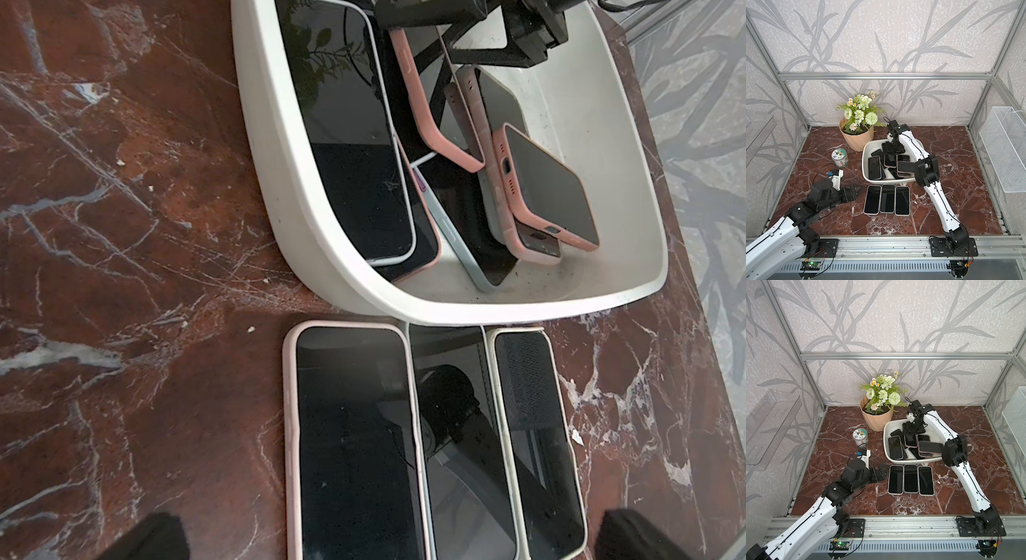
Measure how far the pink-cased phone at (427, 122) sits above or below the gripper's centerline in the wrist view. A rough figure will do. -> Up 5 centimeters
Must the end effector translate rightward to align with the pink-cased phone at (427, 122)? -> Yes
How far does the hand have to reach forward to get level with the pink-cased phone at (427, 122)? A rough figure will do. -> About 22 centimeters
